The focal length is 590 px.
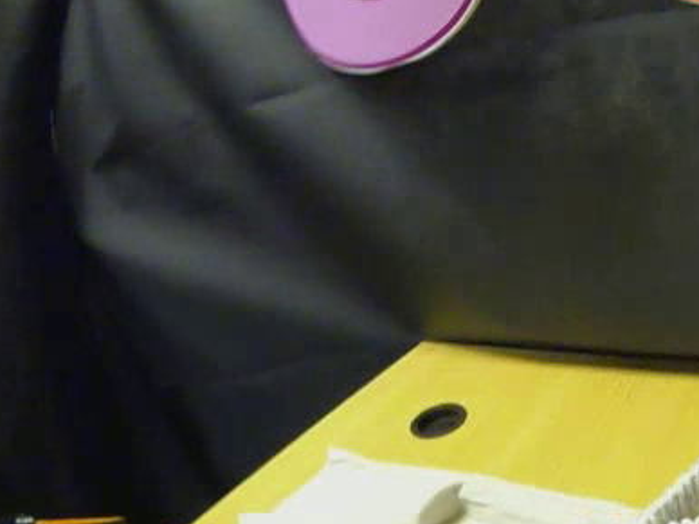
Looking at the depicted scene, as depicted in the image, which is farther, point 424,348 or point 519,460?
point 424,348

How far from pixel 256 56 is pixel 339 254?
284mm

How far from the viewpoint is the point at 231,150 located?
72.7 centimetres

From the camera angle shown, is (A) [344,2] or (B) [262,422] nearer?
(A) [344,2]

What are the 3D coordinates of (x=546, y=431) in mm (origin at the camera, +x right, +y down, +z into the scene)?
(168, 170, 466)

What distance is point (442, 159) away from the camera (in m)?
0.530

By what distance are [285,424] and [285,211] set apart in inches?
16.28

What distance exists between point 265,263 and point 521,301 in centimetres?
37.4

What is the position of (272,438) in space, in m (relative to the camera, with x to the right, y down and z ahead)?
(-0.149, 0.322, 0.948)

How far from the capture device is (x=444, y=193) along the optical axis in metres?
0.549

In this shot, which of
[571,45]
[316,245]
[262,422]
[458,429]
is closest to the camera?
[571,45]

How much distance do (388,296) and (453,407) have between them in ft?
0.595

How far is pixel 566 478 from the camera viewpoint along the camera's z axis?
394 mm

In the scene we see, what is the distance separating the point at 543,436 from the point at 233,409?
0.641 m

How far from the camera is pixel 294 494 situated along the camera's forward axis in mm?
503

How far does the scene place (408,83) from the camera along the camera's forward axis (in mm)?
510

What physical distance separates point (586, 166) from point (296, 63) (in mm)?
335

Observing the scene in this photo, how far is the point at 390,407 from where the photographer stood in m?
0.612

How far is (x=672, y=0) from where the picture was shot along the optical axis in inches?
12.63

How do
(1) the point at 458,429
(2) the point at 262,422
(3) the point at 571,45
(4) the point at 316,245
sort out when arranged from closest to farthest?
(3) the point at 571,45
(1) the point at 458,429
(4) the point at 316,245
(2) the point at 262,422

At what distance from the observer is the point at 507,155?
1.579ft

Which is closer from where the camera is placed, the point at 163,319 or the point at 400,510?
the point at 400,510

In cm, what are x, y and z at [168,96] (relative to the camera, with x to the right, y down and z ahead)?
(-28.2, -26.0, 76.6)
